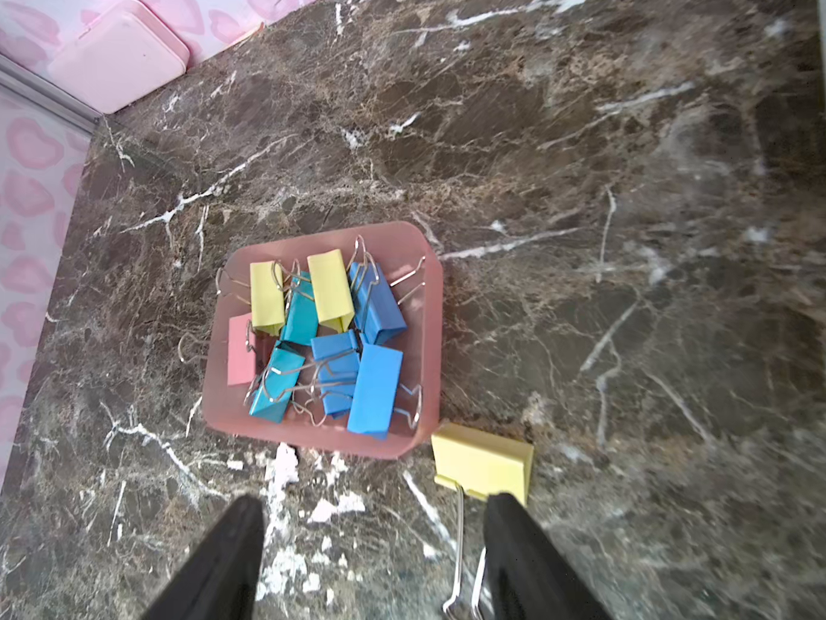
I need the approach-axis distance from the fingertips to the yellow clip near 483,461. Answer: 3.6 inches
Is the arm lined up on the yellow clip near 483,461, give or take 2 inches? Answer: no
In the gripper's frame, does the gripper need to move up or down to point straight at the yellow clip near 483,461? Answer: down
